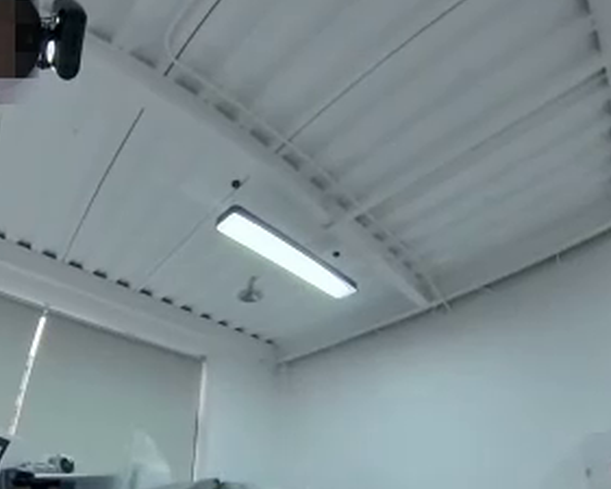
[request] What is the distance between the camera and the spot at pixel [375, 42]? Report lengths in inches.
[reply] 63.7
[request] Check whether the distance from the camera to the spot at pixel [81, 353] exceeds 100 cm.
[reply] Yep
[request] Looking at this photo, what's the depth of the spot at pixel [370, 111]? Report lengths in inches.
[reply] 75.3
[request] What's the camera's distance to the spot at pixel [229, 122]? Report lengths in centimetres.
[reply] 180.1
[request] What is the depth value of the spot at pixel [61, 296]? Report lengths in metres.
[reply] 2.487
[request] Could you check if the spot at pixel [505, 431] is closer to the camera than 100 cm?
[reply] Nope
